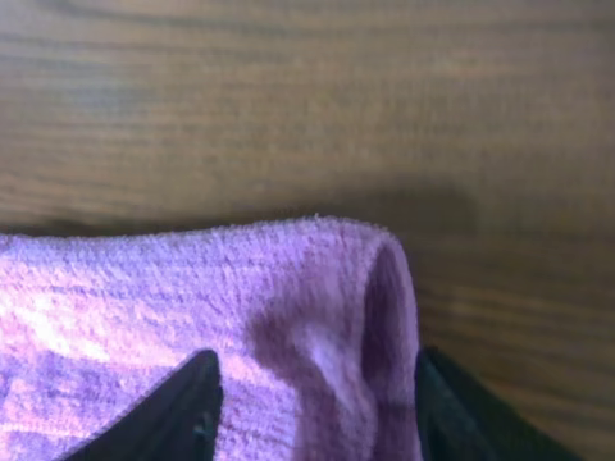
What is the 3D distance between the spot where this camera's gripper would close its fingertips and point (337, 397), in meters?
0.010

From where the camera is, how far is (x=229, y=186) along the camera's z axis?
0.508 ft

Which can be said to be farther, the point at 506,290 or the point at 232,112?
the point at 232,112

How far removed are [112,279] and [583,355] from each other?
134 millimetres

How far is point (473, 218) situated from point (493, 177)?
0.045ft

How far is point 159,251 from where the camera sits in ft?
0.405

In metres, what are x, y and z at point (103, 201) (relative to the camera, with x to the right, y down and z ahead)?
(-0.087, -0.012, 0.176)

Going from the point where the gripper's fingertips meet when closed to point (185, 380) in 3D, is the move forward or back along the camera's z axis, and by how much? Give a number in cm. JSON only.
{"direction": "back", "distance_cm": 1.8}

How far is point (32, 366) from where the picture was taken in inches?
5.82

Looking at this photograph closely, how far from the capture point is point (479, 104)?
12.9 centimetres

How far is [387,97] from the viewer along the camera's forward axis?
140mm

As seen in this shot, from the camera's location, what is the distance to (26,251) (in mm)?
146

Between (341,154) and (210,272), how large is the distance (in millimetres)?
60

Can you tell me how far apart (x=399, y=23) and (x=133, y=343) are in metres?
0.138

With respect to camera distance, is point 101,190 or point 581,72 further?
point 101,190

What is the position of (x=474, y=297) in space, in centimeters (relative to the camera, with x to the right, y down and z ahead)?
(4.8, 1.9, 11.8)

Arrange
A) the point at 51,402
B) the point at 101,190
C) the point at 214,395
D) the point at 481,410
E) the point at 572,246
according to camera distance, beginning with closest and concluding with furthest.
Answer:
the point at 481,410 < the point at 214,395 < the point at 572,246 < the point at 51,402 < the point at 101,190

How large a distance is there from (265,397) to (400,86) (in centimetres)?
10.6

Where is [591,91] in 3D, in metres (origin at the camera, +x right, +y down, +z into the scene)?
(0.082, -0.040, 0.118)

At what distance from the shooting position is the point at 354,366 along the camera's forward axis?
9.7 cm

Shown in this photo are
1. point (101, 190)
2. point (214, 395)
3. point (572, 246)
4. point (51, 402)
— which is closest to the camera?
point (214, 395)

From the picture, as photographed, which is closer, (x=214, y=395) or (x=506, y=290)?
(x=214, y=395)

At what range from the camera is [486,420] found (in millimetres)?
61

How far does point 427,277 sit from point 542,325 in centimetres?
3.3

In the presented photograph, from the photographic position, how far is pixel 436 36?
0.138 m

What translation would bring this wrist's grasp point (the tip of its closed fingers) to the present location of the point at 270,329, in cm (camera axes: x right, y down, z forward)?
(-1.0, -0.9, 1.2)

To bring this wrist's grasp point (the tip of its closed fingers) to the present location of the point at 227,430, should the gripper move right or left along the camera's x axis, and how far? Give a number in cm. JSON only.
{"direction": "left", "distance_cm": 2.3}
